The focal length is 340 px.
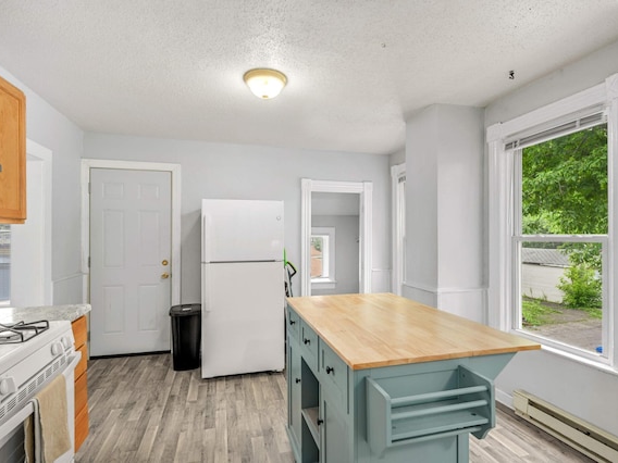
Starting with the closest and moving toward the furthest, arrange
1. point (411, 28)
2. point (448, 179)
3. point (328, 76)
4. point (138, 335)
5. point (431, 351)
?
point (431, 351) → point (411, 28) → point (328, 76) → point (448, 179) → point (138, 335)

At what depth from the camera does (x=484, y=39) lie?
195cm

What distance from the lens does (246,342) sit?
3220 mm

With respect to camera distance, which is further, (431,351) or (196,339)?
(196,339)

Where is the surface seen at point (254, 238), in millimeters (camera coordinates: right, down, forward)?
(-521, 66, 3227)

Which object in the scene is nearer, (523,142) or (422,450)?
(422,450)

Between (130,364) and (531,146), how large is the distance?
4154 mm

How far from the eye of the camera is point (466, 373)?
1.23 m

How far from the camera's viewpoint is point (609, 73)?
6.69ft

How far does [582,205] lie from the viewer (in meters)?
2.27

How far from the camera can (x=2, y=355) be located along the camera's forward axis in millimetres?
1224

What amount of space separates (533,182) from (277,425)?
2621 mm

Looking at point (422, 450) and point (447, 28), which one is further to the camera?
point (447, 28)

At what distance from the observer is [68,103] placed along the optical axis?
2828 millimetres

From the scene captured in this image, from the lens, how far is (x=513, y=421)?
244 cm

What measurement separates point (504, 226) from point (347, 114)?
1.63 meters

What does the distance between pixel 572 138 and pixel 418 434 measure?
2.30 metres

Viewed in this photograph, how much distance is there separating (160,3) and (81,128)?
250cm

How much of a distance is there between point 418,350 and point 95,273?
358cm

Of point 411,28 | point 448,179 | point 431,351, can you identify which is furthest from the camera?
point 448,179

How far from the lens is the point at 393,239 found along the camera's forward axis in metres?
4.48

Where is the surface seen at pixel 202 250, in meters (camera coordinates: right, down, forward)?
(-0.97, 0.17, 3.10)

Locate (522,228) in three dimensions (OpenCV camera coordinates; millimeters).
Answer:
(1678, -22, 2723)
